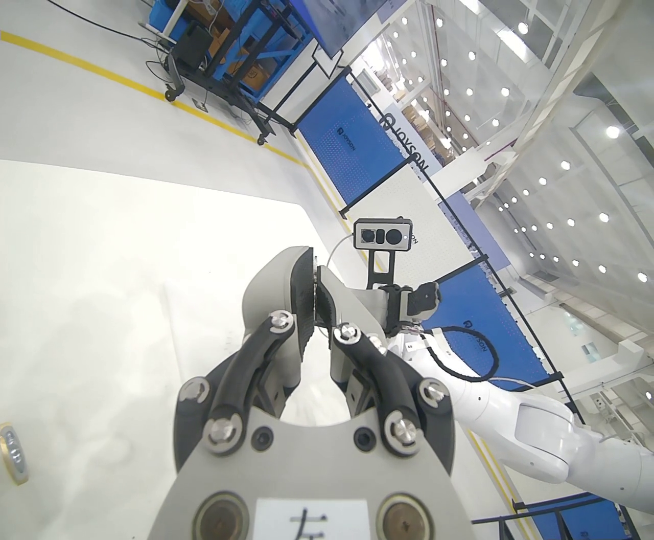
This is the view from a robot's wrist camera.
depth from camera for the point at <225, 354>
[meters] 0.347 m.
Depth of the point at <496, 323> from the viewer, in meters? 2.657 m.
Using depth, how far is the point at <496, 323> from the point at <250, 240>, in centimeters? 309.8 cm.
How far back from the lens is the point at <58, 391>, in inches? 8.0 in.
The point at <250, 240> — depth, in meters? 0.516 m.
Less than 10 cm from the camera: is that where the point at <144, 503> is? Nope.
